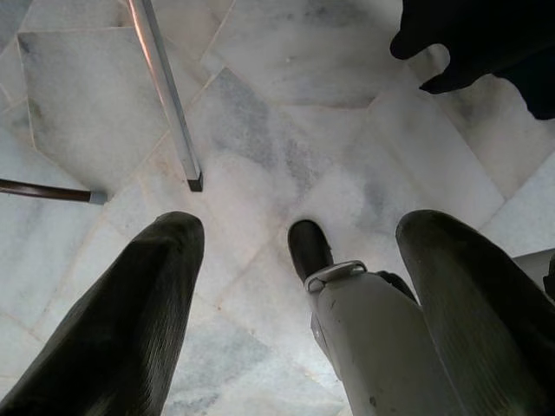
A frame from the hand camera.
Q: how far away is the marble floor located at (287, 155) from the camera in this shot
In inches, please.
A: I'd say 24.9 in.
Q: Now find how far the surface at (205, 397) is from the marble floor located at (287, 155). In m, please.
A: ~0.476 m
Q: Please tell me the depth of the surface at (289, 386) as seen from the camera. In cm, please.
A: It's 65.3 cm away.
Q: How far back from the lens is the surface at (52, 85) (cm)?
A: Close to 62.3 cm.
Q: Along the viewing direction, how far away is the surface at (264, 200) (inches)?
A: Approximately 25.0 in.
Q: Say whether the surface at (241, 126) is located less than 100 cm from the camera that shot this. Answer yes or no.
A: Yes
